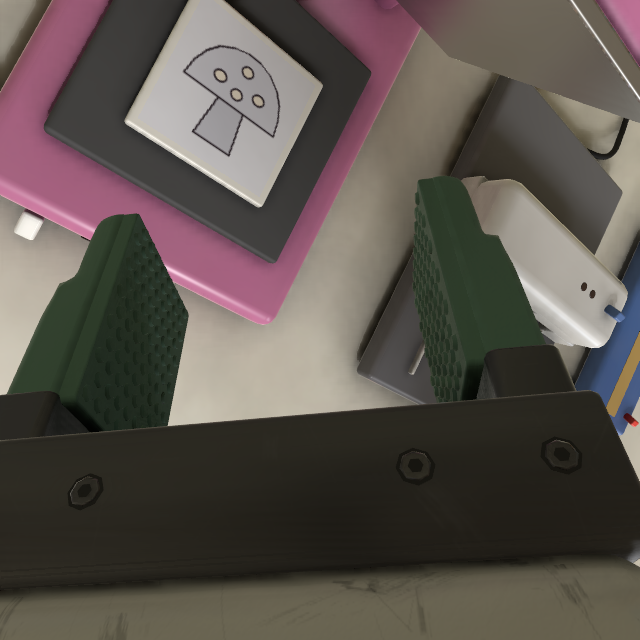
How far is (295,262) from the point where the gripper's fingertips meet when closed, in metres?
0.218

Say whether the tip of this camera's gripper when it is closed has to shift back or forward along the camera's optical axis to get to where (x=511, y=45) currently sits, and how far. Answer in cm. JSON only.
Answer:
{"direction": "forward", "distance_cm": 4.7}

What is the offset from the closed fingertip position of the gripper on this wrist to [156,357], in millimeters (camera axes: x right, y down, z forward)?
(-31, 26, -10)

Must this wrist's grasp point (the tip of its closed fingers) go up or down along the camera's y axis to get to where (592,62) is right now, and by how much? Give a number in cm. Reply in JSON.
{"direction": "up", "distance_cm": 5.6}

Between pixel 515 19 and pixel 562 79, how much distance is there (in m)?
0.029

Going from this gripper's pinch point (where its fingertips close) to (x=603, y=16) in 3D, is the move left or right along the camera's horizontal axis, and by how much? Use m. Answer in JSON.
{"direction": "right", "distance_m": 0.079}

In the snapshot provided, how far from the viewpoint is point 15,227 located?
0.282 metres

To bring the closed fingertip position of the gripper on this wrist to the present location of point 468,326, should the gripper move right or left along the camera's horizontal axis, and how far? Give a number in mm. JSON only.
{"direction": "right", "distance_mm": 33}

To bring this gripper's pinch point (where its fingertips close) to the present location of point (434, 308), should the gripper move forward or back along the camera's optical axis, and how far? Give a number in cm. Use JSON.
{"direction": "back", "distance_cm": 2.7}

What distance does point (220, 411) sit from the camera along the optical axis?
38.1 centimetres

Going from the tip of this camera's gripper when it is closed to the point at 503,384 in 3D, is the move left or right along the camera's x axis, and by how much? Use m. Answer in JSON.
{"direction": "right", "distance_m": 0.036}

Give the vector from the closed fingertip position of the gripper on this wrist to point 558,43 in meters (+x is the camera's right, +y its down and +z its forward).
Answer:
(0.078, -0.064, 0.016)

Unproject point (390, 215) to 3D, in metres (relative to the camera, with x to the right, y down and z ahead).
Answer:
(0.060, -0.090, 0.425)

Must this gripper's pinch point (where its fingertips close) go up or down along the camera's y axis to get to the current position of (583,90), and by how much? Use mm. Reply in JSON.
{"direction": "up", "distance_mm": 58}

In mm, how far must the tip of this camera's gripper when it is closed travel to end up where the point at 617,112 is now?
117

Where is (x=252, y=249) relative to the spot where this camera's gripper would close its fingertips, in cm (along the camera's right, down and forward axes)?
(-3.5, -2.8, 19.0)

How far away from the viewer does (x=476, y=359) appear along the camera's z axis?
80mm

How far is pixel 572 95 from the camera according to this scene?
0.574 ft

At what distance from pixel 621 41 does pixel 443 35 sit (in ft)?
0.410

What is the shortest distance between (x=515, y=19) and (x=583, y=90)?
33mm
